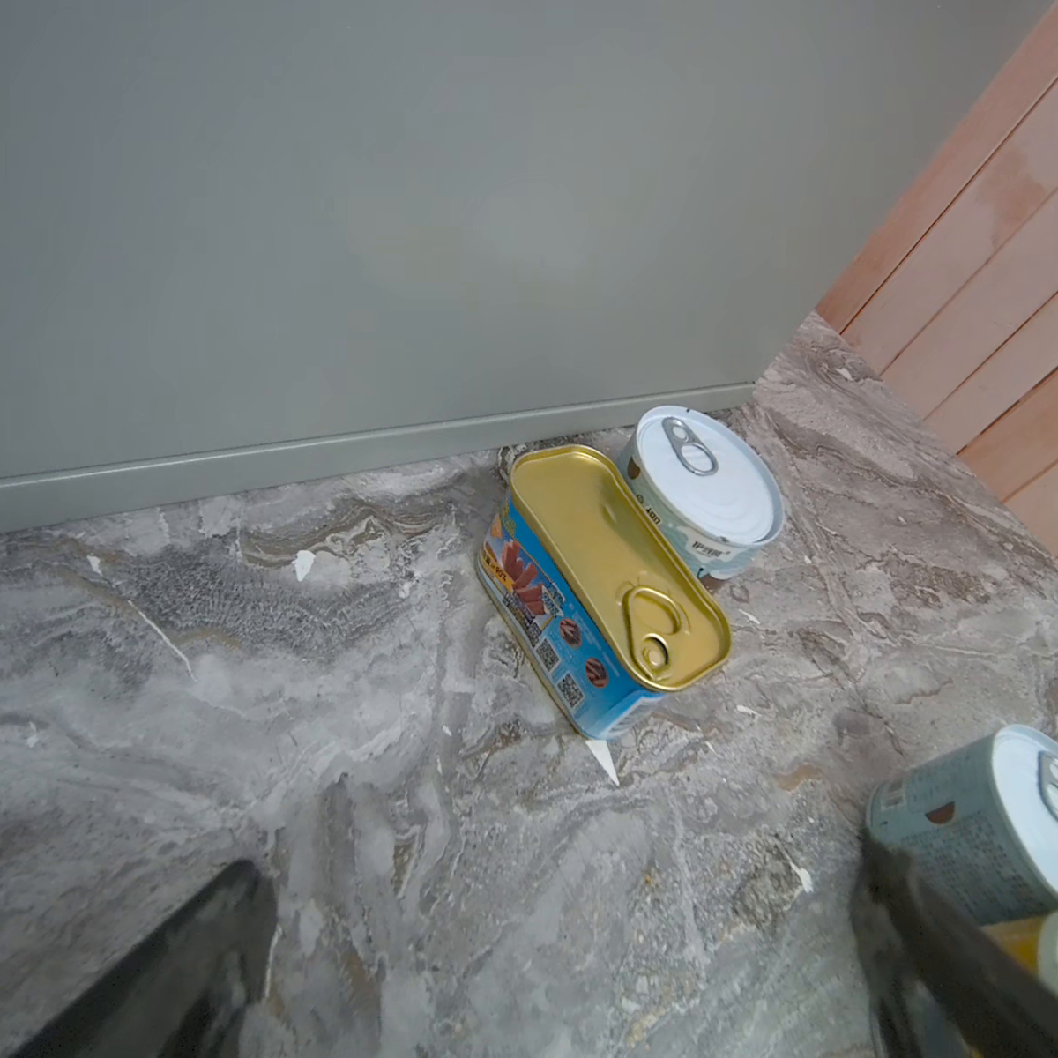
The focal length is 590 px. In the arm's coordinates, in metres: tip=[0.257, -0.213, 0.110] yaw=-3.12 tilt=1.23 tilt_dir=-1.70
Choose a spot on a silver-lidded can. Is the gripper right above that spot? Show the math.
Silver-lidded can: at (700, 479)
Where the gripper would land: (409, 989)
Error right in the picture ≈ 0.087 m
Error up in the picture ≈ 0.165 m
Picture right, in the arm's axes = (cos(yaw), sin(yaw)) = (cos(-3.12), sin(-3.12)) = (-1.000, -0.022)
Picture up, in the arm's axes = (-sin(yaw), cos(yaw)) = (0.022, -1.000)
Move = error right × picture right + error up × picture up = 0.087 × (-1.000, -0.022) + 0.165 × (0.022, -1.000) = (-0.083, -0.167) m
Target = tip + move = (0.257, -0.213) + (-0.083, -0.167) = (0.174, -0.380) m
Length of the move = √((-0.083)² + (-0.167)²) = 0.186 m
Lined up (within 0.02 m)? 0.186 ≥ 0.02, so no
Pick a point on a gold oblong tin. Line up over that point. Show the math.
Gold oblong tin: at (659, 614)
Where the gripper would land: (409, 989)
Error right in the picture ≈ 0.064 m
Error up in the picture ≈ 0.102 m
Picture right, in the arm's axes = (cos(yaw), sin(yaw)) = (cos(-3.12), sin(-3.12)) = (-1.000, -0.022)
Picture up, in the arm's axes = (-sin(yaw), cos(yaw)) = (0.022, -1.000)
Move = error right × picture right + error up × picture up = 0.064 × (-1.000, -0.022) + 0.102 × (0.022, -1.000) = (-0.062, -0.103) m
Target = tip + move = (0.257, -0.213) + (-0.062, -0.103) = (0.195, -0.316) m
Length of the move = √((-0.062)² + (-0.103)²) = 0.120 m
Lined up before the move (within 0.02 m)? 0.120 ≥ 0.02, so no
